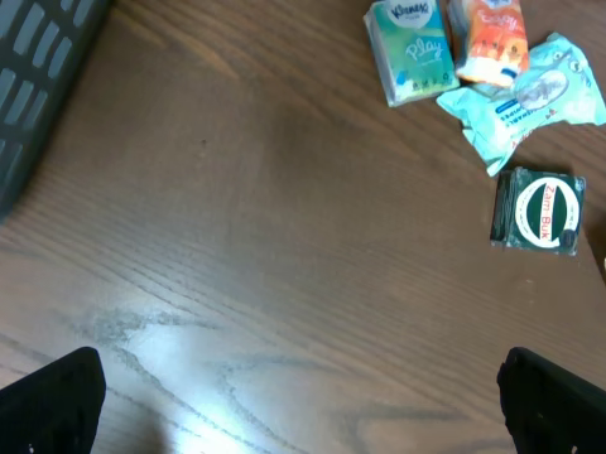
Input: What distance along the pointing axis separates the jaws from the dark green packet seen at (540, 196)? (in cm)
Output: 23.0 centimeters.
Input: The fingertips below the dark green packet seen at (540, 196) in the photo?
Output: Yes.
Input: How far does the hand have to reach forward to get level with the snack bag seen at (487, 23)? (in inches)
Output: 10.0 inches.
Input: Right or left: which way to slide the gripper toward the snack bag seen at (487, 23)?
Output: Right.
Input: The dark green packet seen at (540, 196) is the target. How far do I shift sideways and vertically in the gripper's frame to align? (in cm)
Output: Right 19.1 centimeters, down 4.7 centimeters.
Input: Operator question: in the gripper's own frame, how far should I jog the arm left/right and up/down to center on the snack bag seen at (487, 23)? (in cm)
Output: Right 13.5 centimeters, up 7.6 centimeters.
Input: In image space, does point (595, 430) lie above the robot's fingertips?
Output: No.
